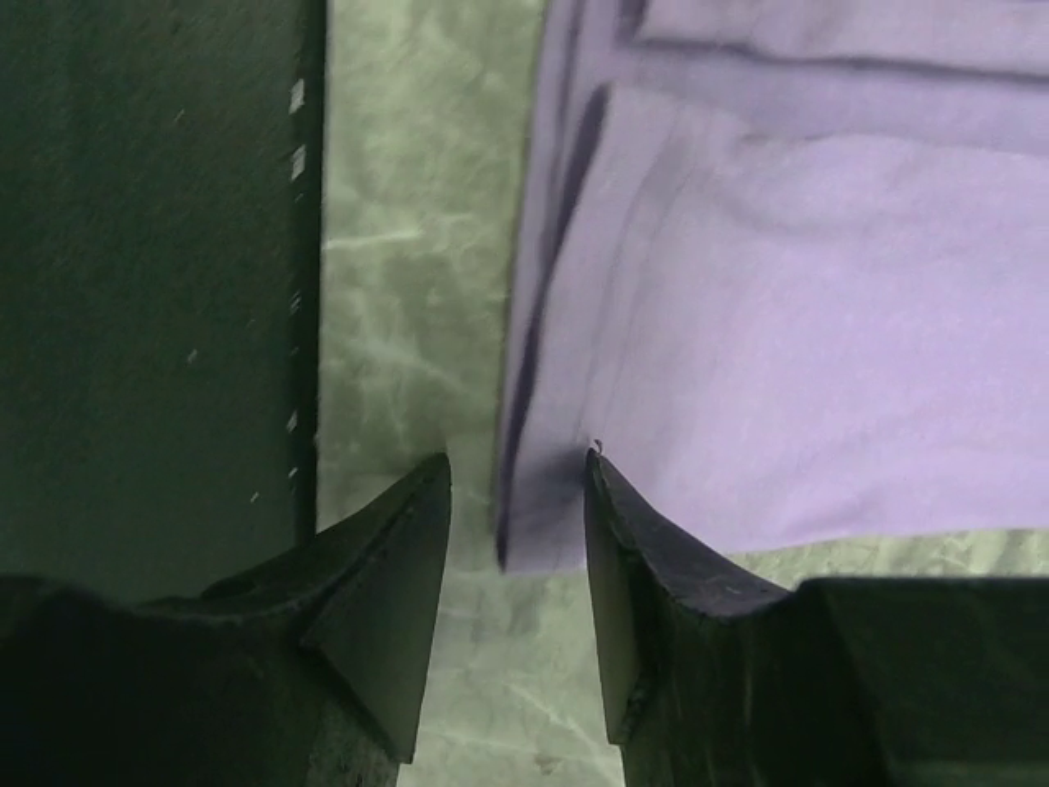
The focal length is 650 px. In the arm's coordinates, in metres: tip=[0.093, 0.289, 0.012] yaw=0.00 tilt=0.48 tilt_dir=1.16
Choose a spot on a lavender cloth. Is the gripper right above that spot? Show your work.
Lavender cloth: at (781, 99)
Spot straight below the gripper: (513, 465)
Error right in the image ≈ 0.056 m
Error up in the image ≈ 0.078 m
Image right, in the arm's axes = (cos(yaw), sin(yaw)) = (cos(0.00), sin(0.00)) = (1.000, 0.000)
Image up, in the arm's axes = (-sin(yaw), cos(yaw)) = (0.000, 1.000)
Move = error right * image right + error up * image up = 0.056 * (1.000, 0.000) + 0.078 * (0.000, 1.000) = (0.056, 0.078) m
Goal = tip + move = (0.093, 0.289) + (0.056, 0.078) = (0.149, 0.367) m
Distance to move = sqrt(0.056^2 + 0.078^2) = 0.096 m
Lined up (within 0.02 m)? 0.096 >= 0.02, so no
